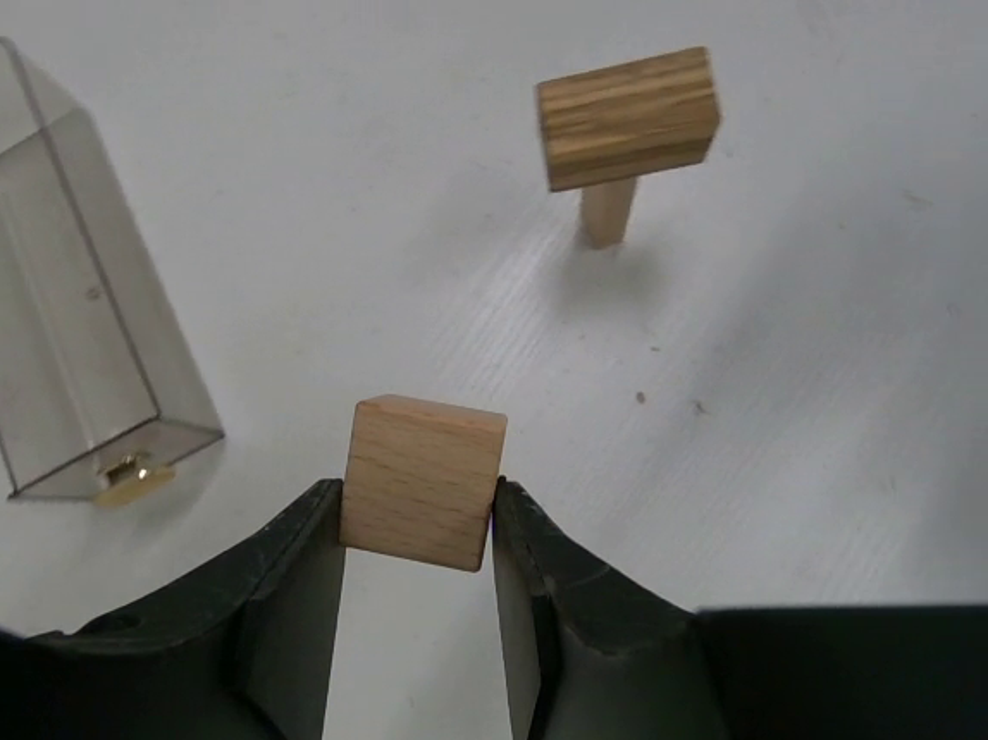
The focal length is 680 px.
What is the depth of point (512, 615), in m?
0.107
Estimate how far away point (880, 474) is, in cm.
30.0
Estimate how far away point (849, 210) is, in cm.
31.6
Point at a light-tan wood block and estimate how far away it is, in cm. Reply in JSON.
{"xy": [627, 121], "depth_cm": 23.3}
